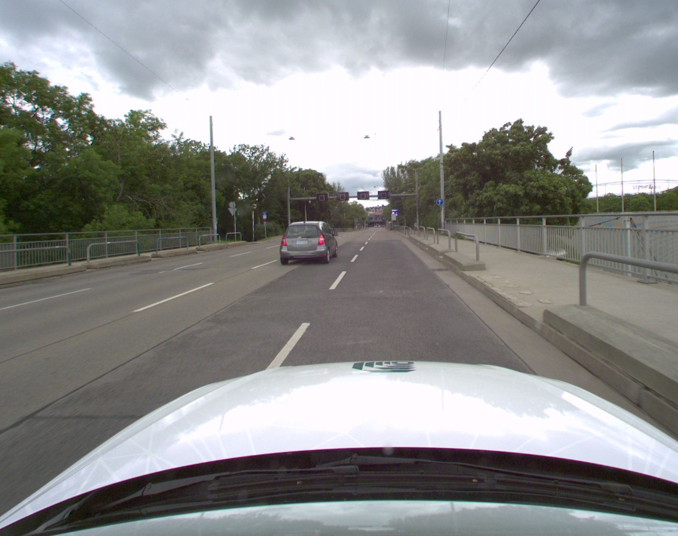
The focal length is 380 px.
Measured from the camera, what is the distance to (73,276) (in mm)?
14182

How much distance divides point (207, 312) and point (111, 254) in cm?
1802

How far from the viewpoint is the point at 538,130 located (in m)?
22.4

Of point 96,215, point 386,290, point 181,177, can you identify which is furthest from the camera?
point 181,177

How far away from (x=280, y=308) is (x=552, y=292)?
478cm

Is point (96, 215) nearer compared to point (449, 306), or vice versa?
point (449, 306)

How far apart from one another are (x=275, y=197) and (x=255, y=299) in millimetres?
52124

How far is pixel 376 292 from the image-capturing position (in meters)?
7.94

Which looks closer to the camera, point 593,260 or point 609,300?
point 609,300

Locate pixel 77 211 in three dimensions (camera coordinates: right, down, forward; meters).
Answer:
(-15.47, -3.45, 24.24)

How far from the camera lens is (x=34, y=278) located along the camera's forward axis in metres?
12.8

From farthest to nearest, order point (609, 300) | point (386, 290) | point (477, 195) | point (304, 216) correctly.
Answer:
1. point (304, 216)
2. point (477, 195)
3. point (386, 290)
4. point (609, 300)

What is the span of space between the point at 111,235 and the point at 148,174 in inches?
528

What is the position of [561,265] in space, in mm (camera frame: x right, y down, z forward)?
(5901, -55, 9392)

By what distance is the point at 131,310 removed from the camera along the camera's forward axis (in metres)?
7.24

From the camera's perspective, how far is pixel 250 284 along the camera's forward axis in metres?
9.63

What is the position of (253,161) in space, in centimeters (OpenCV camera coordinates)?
(-1293, -1653, 5896)

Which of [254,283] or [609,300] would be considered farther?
[254,283]

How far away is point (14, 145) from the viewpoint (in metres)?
16.0

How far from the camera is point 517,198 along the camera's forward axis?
21.6 meters

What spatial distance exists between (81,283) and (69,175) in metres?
14.9

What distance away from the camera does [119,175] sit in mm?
24167

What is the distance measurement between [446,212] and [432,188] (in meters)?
12.9
